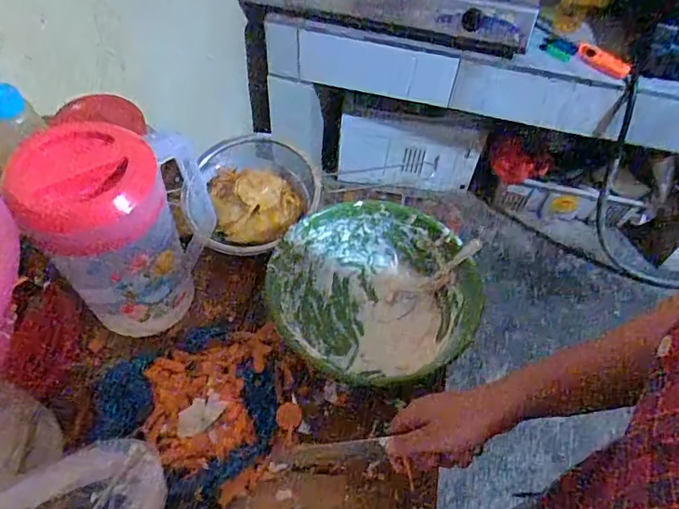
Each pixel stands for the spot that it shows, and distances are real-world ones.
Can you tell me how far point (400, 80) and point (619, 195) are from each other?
808mm

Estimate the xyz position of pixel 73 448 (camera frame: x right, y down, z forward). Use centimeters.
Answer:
(-24.9, 18.3, 48.8)

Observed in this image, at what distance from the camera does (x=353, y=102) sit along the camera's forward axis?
1.61 metres

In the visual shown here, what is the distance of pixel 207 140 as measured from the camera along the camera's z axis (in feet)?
5.70

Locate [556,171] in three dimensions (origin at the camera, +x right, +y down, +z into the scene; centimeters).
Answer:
(72.3, -27.4, 173.4)

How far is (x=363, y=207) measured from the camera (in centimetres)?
66.3

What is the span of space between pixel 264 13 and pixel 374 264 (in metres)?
0.93

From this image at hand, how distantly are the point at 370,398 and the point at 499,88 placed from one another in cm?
108.0

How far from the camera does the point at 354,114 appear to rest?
1.66 meters

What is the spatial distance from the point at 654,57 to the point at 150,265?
4.499ft

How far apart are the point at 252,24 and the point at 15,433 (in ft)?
3.85

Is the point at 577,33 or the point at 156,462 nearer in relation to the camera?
the point at 156,462

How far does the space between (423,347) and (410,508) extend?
6.99 inches

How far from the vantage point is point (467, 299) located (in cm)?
59.9

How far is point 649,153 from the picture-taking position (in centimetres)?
154.0

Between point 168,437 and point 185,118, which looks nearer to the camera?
point 168,437

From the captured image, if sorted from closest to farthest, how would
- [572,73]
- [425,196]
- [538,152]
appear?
[572,73]
[538,152]
[425,196]

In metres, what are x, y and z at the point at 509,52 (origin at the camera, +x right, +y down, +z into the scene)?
(0.439, -0.519, 1.366)

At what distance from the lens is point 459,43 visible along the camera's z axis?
53.21 inches

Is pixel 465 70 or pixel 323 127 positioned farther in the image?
pixel 323 127

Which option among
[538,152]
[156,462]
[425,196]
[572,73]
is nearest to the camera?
[156,462]

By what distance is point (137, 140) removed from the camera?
49.8 centimetres

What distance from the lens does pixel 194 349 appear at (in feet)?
1.94
